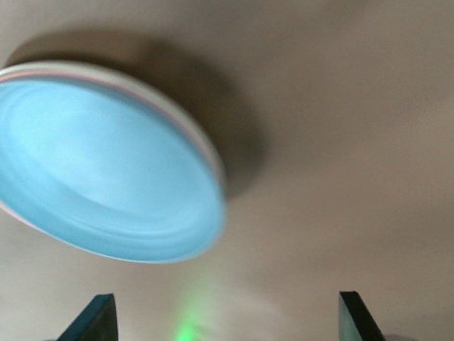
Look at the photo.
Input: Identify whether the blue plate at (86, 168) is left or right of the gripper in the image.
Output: left
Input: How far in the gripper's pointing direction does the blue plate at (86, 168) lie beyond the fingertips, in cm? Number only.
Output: 14.2
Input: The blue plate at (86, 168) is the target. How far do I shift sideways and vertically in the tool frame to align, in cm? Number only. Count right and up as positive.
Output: -12.2, 3.8
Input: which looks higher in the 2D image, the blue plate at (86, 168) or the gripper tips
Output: the blue plate at (86, 168)
